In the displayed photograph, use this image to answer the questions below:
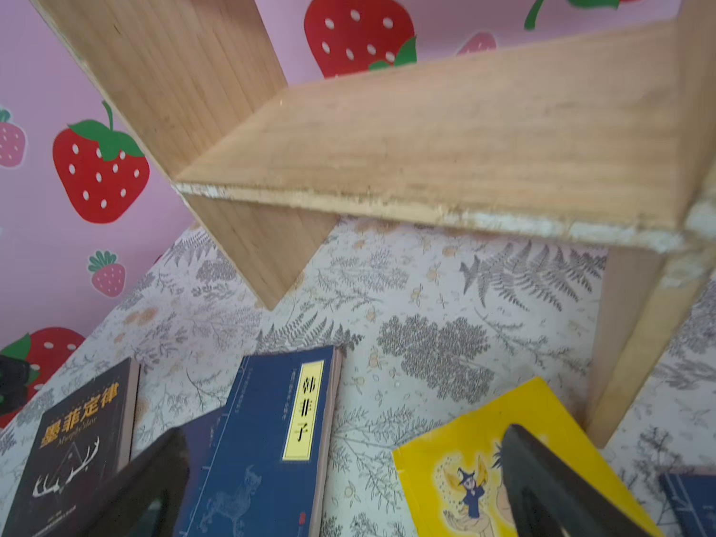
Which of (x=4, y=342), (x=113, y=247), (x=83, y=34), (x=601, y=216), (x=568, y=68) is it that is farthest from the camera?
(x=113, y=247)

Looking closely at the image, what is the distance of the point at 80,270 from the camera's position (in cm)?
60.3

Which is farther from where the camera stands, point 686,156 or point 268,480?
point 268,480

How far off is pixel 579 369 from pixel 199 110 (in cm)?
43.9

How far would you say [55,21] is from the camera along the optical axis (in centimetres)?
22.9

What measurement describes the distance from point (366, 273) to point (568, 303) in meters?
0.24

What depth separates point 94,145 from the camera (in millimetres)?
607

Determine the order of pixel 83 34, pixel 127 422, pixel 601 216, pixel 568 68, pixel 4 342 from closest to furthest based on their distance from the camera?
pixel 601 216, pixel 568 68, pixel 83 34, pixel 127 422, pixel 4 342

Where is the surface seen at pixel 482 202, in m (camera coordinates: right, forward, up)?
(0.061, 0.160, 0.030)

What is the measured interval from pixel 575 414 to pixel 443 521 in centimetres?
13.8

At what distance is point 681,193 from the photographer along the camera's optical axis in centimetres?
12.8

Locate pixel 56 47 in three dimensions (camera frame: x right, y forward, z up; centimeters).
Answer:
(-53.8, 54.3, 37.0)

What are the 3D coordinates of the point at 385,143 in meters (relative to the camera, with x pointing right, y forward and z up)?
(0.019, 0.229, 0.084)

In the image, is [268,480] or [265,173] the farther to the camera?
[268,480]

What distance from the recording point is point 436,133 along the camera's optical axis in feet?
0.71

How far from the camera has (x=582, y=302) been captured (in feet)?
1.11

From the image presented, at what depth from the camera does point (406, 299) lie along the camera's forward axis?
40.8 centimetres

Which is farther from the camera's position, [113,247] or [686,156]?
[113,247]

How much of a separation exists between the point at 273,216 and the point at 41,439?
424 millimetres

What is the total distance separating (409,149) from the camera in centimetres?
21.3

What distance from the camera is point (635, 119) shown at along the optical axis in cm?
16.4

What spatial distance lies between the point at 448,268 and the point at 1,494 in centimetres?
64.0

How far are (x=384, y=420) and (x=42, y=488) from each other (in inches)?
16.44
